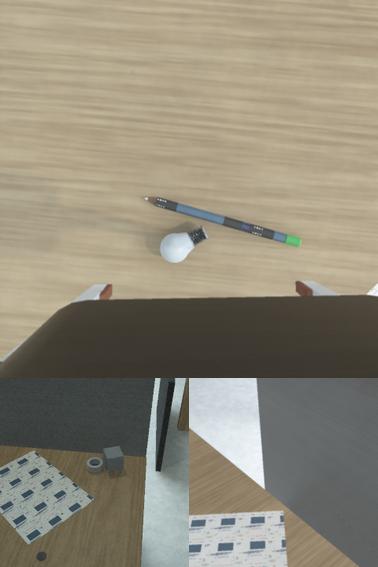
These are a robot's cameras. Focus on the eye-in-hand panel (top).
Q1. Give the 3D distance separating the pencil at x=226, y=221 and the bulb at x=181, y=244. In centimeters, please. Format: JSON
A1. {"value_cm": 4}

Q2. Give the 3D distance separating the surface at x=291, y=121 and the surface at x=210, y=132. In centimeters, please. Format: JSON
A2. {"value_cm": 6}

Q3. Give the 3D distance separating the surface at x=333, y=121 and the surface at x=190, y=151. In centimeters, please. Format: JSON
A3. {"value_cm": 11}

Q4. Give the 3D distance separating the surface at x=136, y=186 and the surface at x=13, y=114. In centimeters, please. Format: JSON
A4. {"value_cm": 11}

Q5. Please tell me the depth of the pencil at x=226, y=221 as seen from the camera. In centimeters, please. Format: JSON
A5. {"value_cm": 22}

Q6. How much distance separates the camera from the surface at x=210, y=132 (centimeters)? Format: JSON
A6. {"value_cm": 23}

